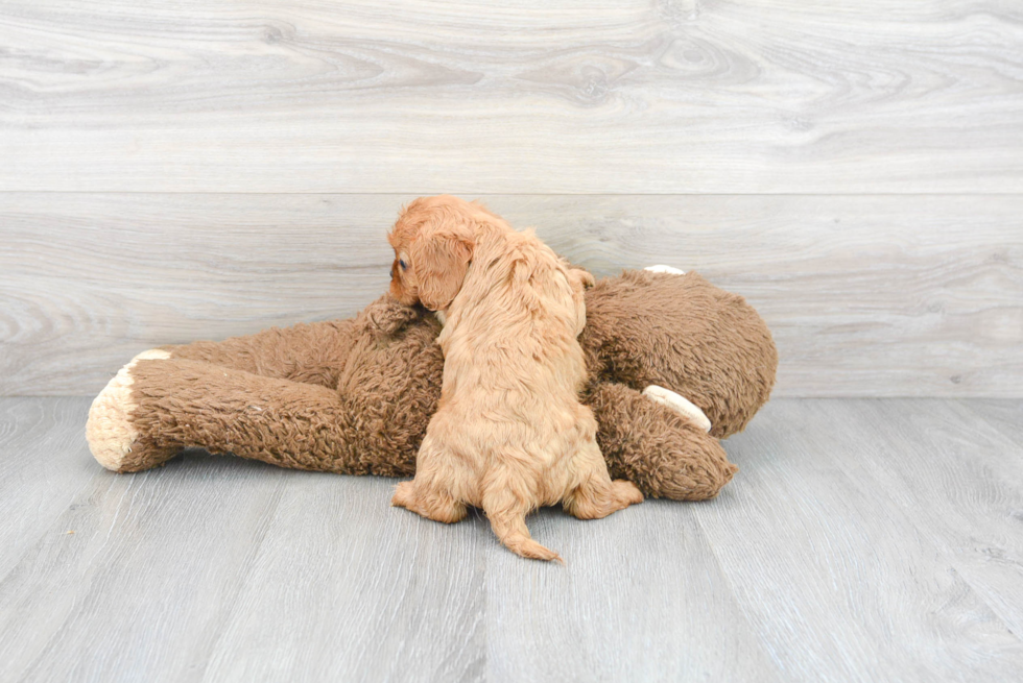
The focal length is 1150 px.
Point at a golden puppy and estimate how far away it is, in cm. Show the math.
Location: (501, 374)
Edge pixels: (460, 199), (545, 559)
Size in pixels = √((545 - 460)² + (559 - 199)²) = 370 px
Actual size ≈ 31.8 cm
Distance from the camera = focal length · actual size / size in pixels = 1150 · 31.8 / 370 = 98.8 cm
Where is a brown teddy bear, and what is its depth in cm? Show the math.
Location: (399, 389)
Edge pixels: (91, 410), (775, 368)
Size in pixels = √((775 - 91)² + (410 - 368)²) = 685 px
Actual size ≈ 63.6 cm
Distance from the camera = focal length · actual size / size in pixels = 1150 · 63.6 / 685 = 106.8 cm
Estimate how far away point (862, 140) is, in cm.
121.9
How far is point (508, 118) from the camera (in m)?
1.188
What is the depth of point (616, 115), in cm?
119.2
